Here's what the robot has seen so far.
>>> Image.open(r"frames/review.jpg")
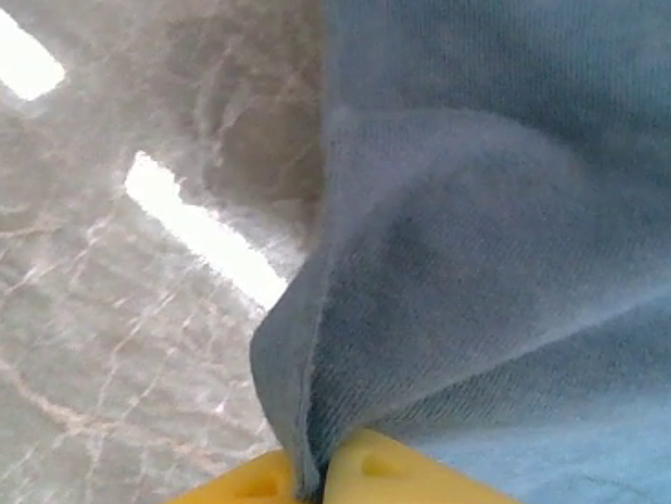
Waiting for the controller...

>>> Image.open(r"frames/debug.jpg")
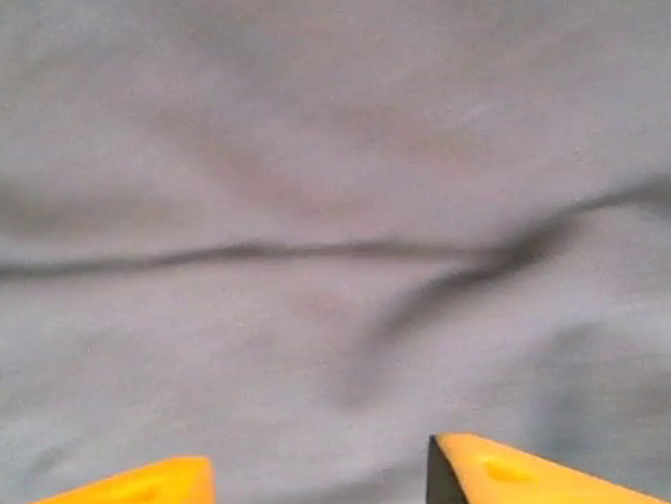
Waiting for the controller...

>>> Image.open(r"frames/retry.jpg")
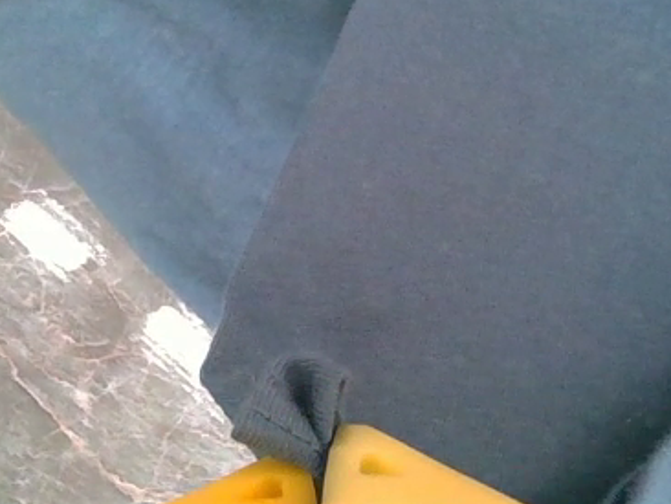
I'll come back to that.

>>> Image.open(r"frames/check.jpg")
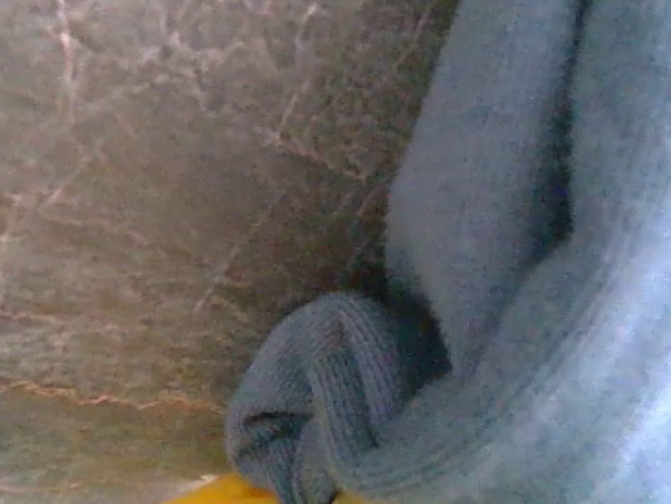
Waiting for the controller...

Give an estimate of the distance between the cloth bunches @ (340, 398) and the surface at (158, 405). Just about 2.1 cm.
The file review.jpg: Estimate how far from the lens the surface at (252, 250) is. 13.1 cm, roughly.
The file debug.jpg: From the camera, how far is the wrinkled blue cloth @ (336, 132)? Close to 15.2 cm.
